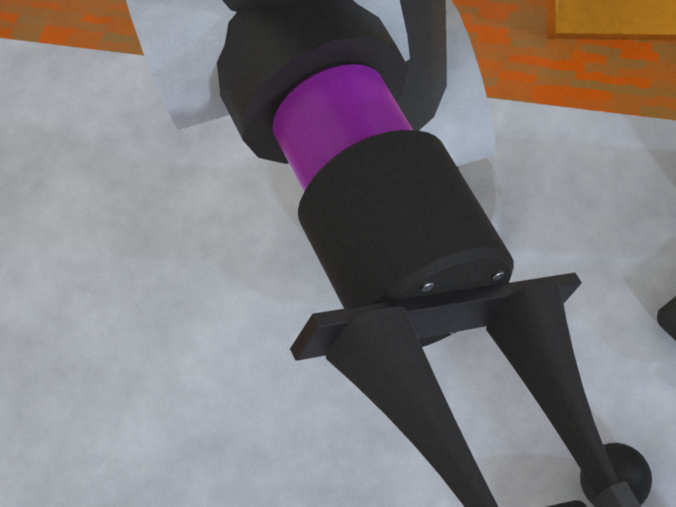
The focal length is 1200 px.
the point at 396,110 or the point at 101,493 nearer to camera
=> The point at 396,110
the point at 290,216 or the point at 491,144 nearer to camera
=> The point at 491,144
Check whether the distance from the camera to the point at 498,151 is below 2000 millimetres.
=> Yes
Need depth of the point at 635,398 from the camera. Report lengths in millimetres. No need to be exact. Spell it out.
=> Seven hundred sixty-nine millimetres
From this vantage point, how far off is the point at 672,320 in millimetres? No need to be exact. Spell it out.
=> Seven hundred sixty-nine millimetres
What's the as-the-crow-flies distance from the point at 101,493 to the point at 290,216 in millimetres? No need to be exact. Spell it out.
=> Two hundred thirty-nine millimetres
